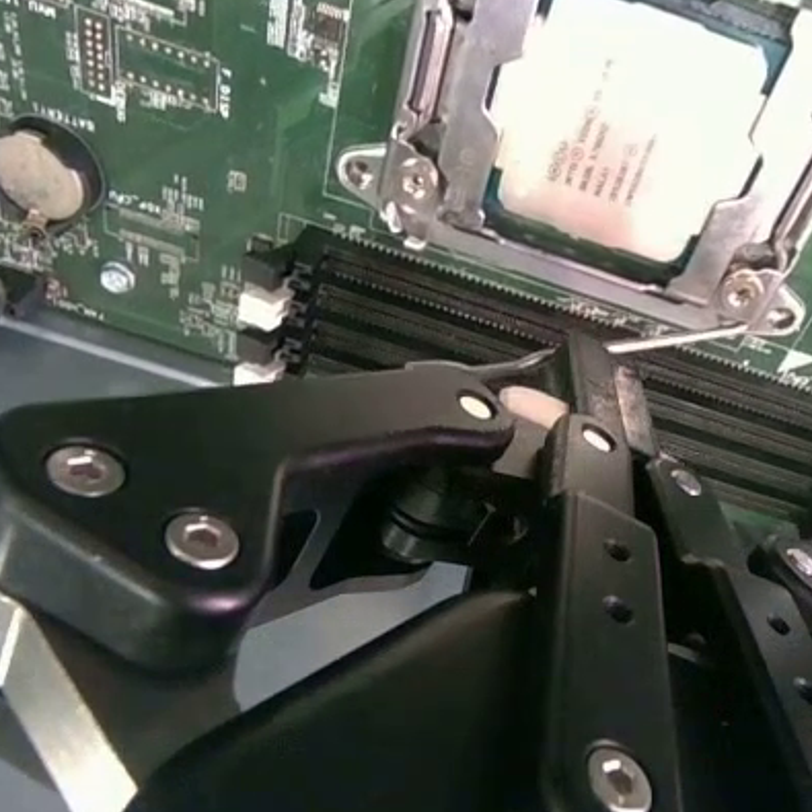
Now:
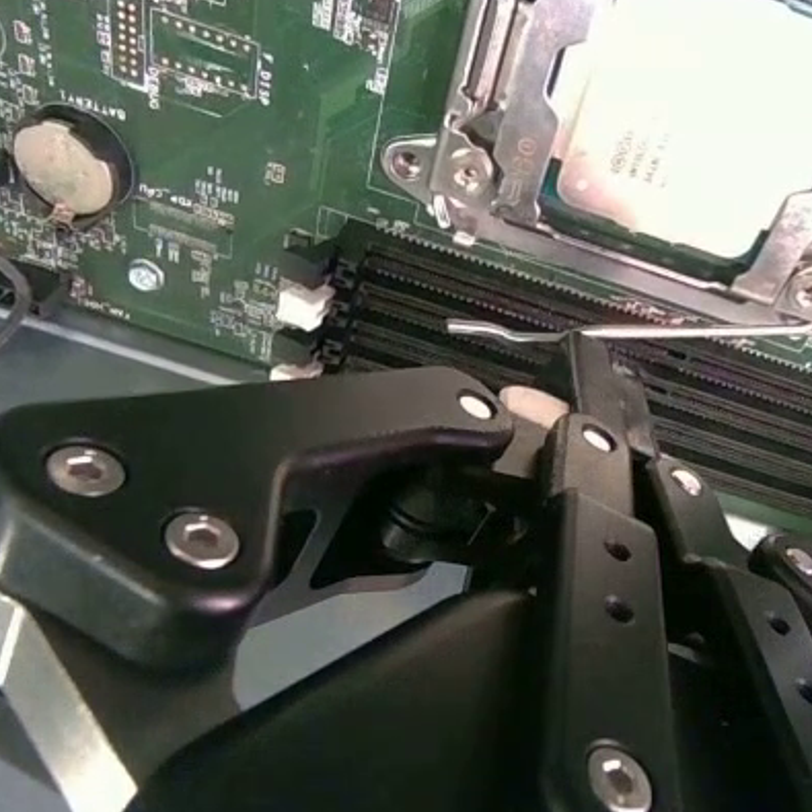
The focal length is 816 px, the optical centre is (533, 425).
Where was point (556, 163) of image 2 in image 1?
[496, 172]
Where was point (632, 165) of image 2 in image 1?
[567, 174]
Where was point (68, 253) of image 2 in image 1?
[44, 257]
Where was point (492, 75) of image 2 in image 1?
[434, 89]
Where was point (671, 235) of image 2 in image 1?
[609, 240]
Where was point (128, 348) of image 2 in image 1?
[101, 347]
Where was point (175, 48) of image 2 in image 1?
[140, 63]
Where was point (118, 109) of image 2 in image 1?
[87, 121]
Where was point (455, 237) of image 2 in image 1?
[406, 241]
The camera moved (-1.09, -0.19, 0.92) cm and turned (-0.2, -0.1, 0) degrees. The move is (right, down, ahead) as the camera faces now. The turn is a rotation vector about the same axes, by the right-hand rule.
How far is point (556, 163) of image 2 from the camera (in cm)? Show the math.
Match in image 1: (496, 172)
Lens distortion: small
Corrected for the turn = (496, 172) rotated by (0.2, 0.1, 0) degrees = (497, 169)
Disparity in x = 497 - 556 = -59 px
Pixels from centre = 497 - 533 = -36 px
Depth = (focal length * move right - pixels from centre * move ahead) / disparity = (816 * (-1.09) - (-36) * 0.92) / (-59) = (-889.44 - (-33.12)) / (-59) = -856.32 / (-59) = 14.5 cm
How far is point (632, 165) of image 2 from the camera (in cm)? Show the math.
Match in image 1: (567, 174)
Lens distortion: small
Corrected for the turn = (567, 174) rotated by (0.2, 0.1, 0) degrees = (568, 171)
Disparity in x = 568 - 632 = -64 px
Pixels from centre = 568 - 533 = 35 px
Depth = (focal length * move right - pixels from centre * move ahead) / disparity = (816 * (-1.09) - 35 * 0.92) / (-64) = (-889.44 - 32.2) / (-64) = -921.64 / (-64) = 14.4 cm
